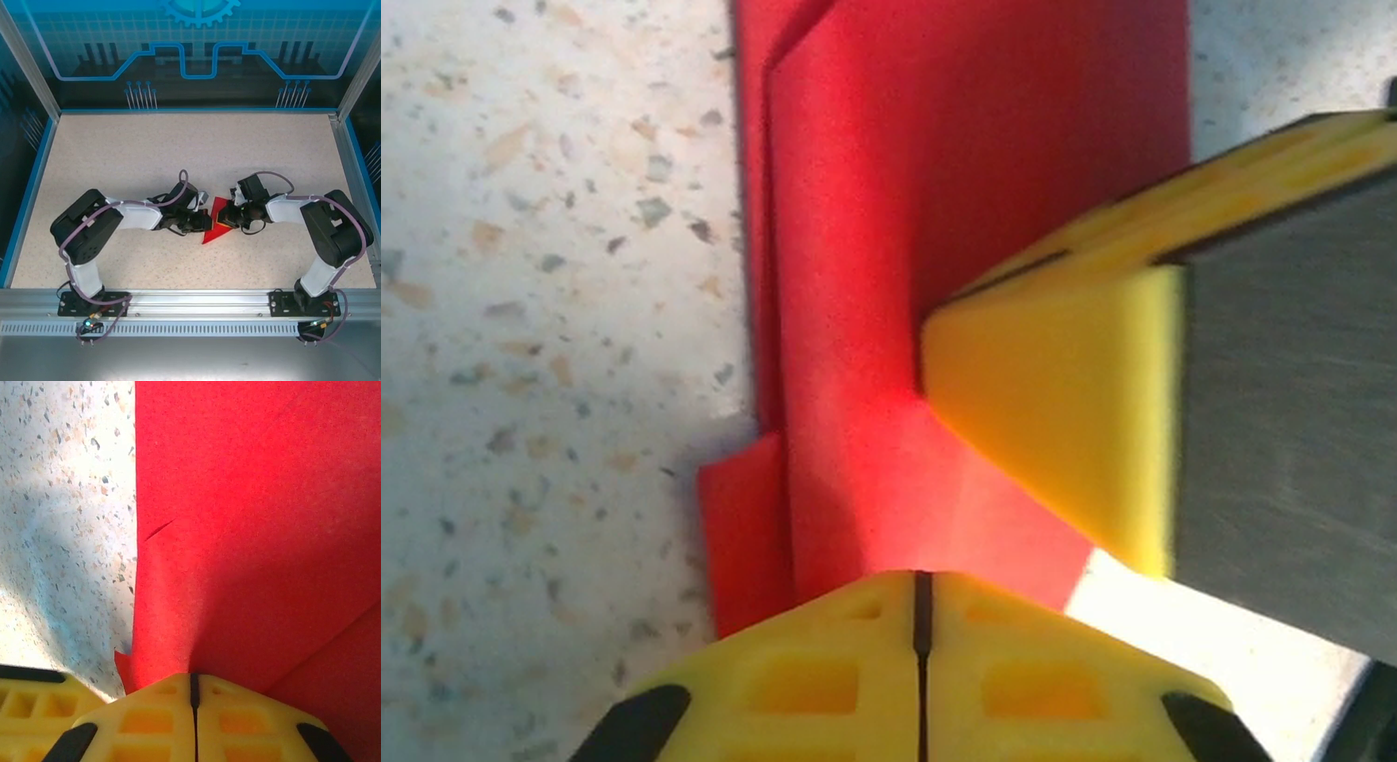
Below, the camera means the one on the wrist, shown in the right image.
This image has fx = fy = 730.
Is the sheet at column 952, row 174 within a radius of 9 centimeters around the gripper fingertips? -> yep
